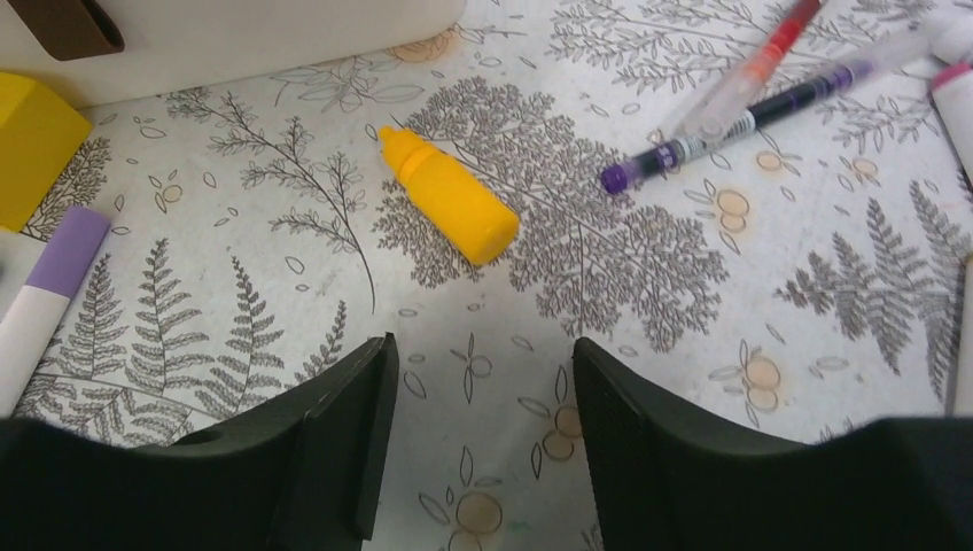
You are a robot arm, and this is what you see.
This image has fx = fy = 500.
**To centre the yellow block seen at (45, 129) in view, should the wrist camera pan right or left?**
left

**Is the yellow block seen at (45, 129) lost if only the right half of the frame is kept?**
yes

